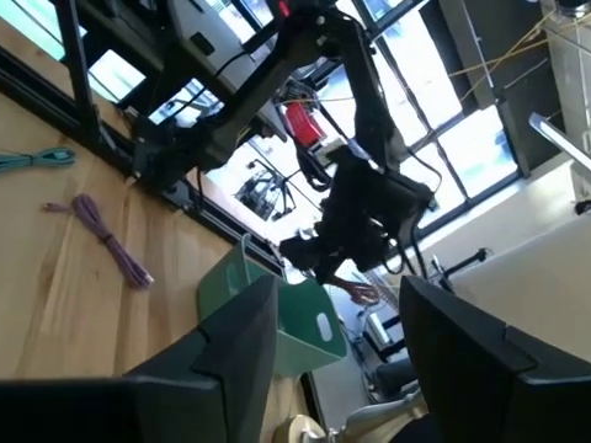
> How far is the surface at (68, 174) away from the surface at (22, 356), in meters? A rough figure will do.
0.28m
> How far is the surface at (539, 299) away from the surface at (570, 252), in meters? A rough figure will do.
0.07m
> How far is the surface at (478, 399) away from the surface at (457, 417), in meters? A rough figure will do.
0.01m
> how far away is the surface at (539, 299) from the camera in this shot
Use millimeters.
447mm
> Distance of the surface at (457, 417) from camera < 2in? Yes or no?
No
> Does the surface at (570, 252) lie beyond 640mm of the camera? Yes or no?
No
